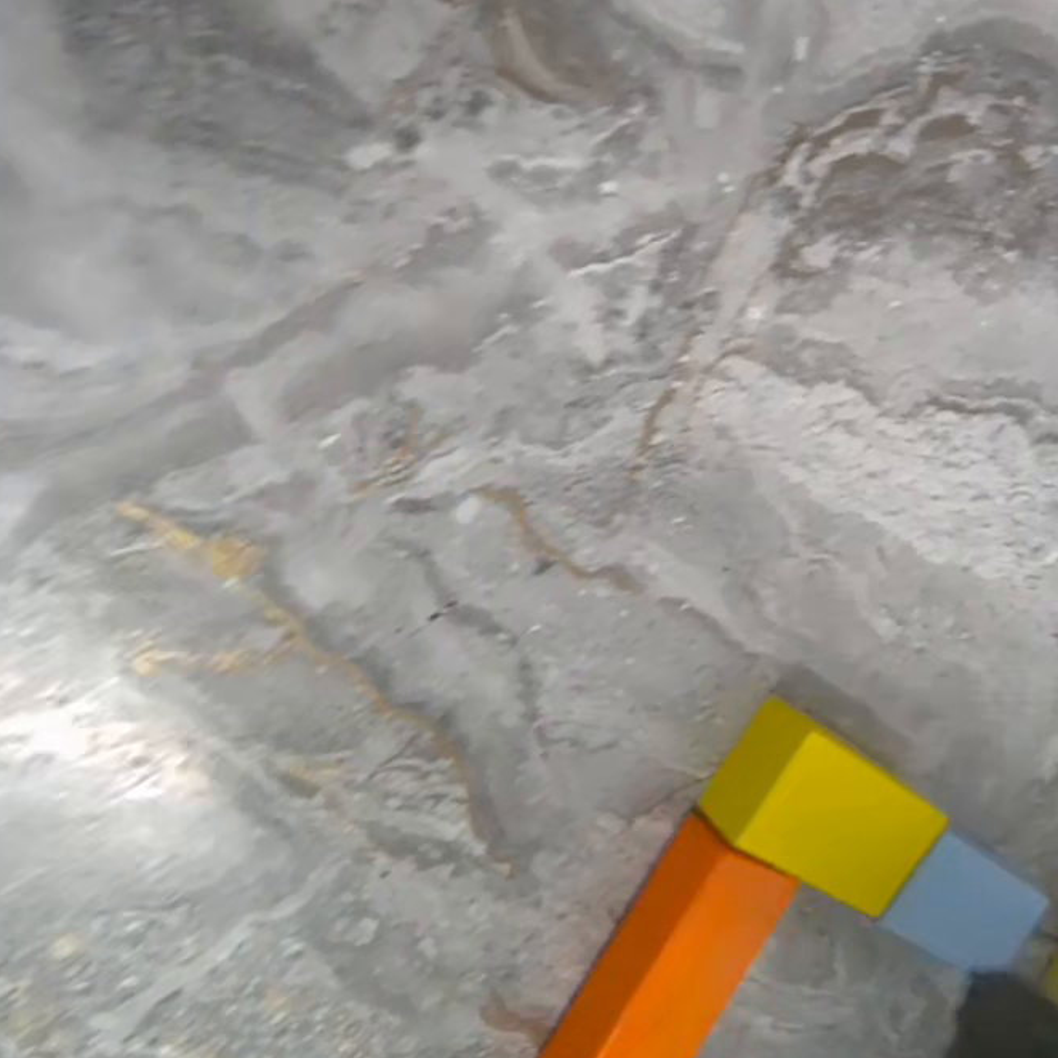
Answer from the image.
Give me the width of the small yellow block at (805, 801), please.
3.0 centimetres
